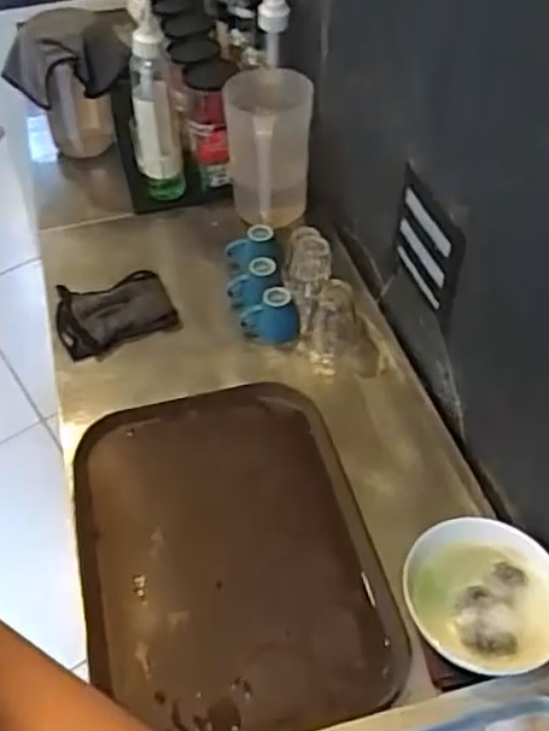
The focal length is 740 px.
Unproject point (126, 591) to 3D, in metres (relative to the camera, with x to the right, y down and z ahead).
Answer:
(-0.157, 0.237, 0.792)

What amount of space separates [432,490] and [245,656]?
0.285m

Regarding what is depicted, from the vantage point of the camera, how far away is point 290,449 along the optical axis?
2.919ft

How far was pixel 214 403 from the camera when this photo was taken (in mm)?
933

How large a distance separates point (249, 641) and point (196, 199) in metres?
0.745

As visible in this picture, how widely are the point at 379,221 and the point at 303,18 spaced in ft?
1.047

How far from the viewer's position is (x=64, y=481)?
5.650 feet

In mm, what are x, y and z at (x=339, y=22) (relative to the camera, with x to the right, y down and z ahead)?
(89, -469, 987)

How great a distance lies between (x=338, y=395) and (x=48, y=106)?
0.689 meters

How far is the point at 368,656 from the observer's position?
742 mm

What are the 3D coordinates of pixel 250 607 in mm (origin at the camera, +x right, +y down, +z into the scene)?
(-25, 242, 766)

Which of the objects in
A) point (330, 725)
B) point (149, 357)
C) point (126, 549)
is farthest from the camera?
point (149, 357)

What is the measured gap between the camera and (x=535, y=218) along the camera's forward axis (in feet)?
2.422

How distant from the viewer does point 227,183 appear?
1194 millimetres

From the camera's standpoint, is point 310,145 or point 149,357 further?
point 310,145

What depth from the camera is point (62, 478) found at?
1768mm

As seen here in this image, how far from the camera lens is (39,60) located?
114.0 centimetres

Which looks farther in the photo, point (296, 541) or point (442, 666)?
point (296, 541)

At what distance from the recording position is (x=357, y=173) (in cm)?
106.9

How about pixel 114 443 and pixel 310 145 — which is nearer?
pixel 114 443

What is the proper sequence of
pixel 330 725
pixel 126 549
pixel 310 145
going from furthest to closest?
pixel 310 145 > pixel 126 549 > pixel 330 725

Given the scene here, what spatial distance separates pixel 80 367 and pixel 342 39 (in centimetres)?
55.7

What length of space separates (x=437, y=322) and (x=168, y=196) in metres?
0.542
